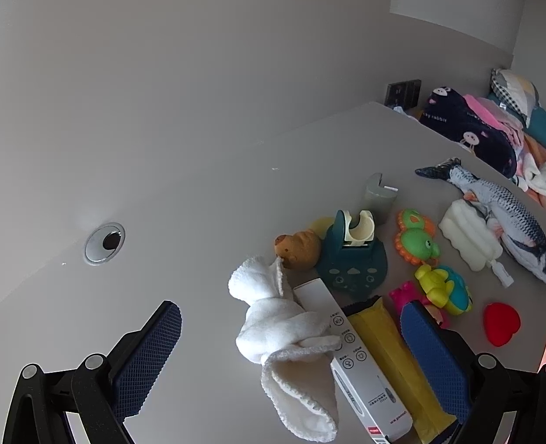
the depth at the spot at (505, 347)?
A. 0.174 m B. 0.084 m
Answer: A.
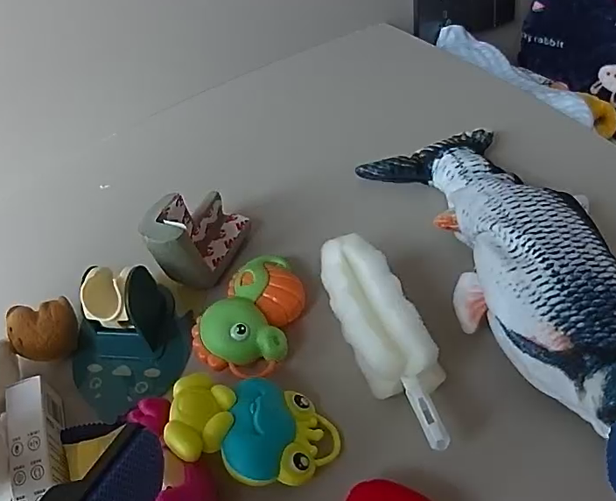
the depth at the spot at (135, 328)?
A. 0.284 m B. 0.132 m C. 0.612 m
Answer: A.
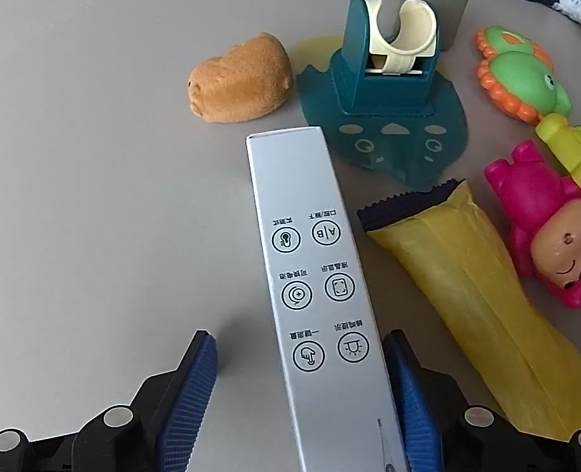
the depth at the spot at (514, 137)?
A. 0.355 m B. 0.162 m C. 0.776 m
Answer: B.
